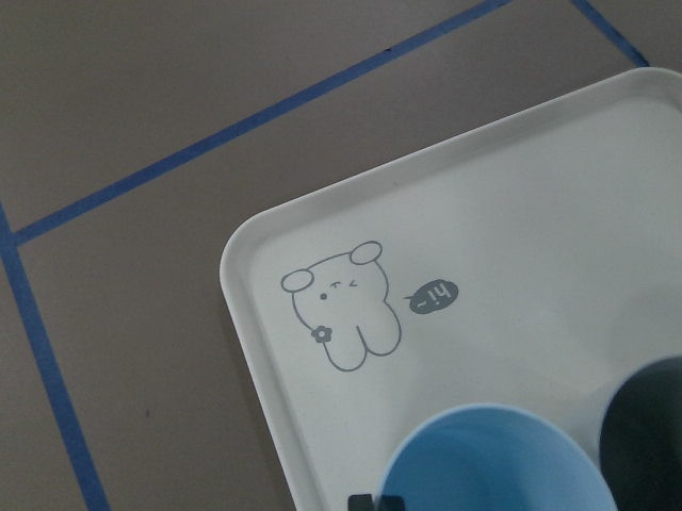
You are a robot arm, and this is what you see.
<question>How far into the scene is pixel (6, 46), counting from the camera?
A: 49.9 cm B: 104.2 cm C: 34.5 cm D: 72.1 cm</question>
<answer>C</answer>
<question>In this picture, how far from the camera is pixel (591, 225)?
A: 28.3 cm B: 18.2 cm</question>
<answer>A</answer>
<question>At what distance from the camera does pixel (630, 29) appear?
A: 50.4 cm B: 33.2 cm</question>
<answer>B</answer>
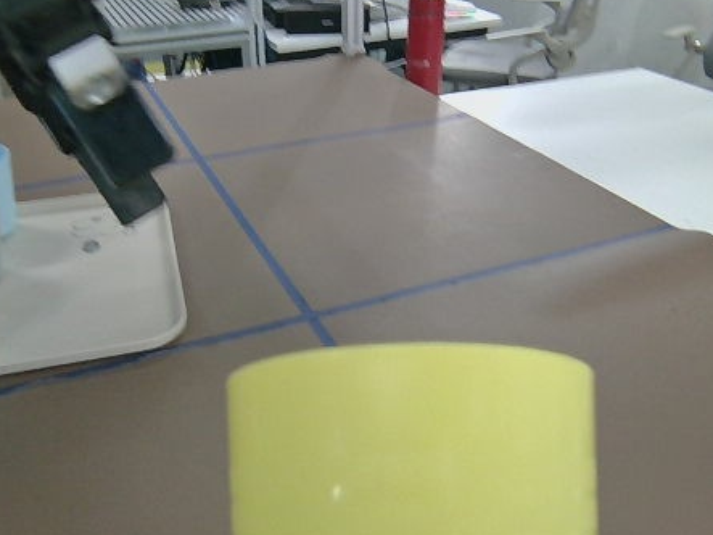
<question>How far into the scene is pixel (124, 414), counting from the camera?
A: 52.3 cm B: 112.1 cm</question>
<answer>A</answer>
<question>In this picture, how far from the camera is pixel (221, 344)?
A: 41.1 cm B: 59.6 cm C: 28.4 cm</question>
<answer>B</answer>
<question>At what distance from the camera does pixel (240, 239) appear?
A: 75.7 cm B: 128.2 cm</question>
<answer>A</answer>
